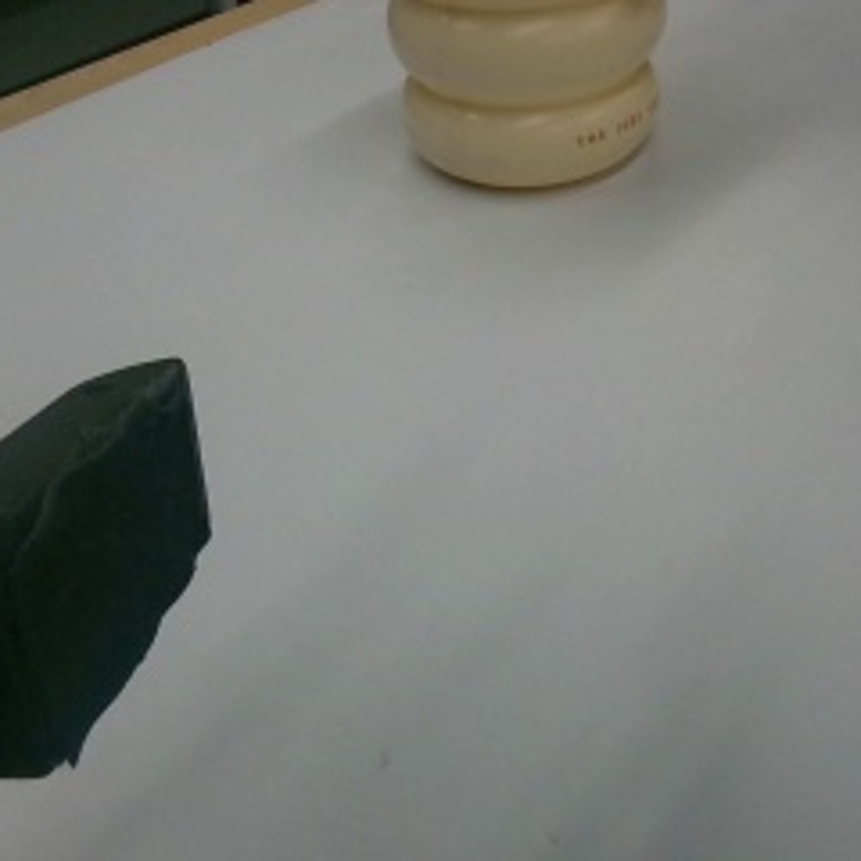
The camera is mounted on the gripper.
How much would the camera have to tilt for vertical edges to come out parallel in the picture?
45 deg
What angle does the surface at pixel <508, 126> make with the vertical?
16 deg
